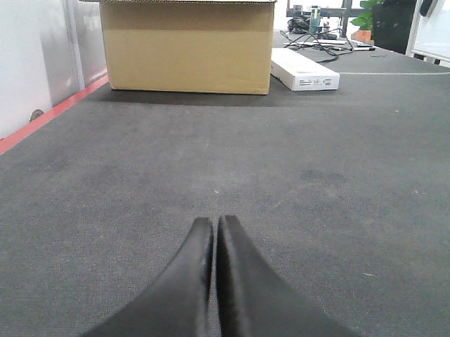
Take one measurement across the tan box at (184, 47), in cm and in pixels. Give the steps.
Actual size ≈ 44.9 cm
Edges: (105, 47), (271, 47)
Size in the image = 271 − 105 = 166 px
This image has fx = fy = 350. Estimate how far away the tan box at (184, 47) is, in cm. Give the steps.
Depth = focal length × actual size ÷ size in the image = 350 × 44.9 ÷ 166 = 94.7 cm
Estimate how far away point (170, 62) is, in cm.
95.9
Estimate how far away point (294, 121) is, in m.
0.776
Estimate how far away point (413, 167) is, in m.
0.562
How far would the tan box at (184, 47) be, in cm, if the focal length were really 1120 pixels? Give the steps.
Depth = focal length × actual size ÷ size in the image = 1120 × 44.9 ÷ 166 = 302.9 cm
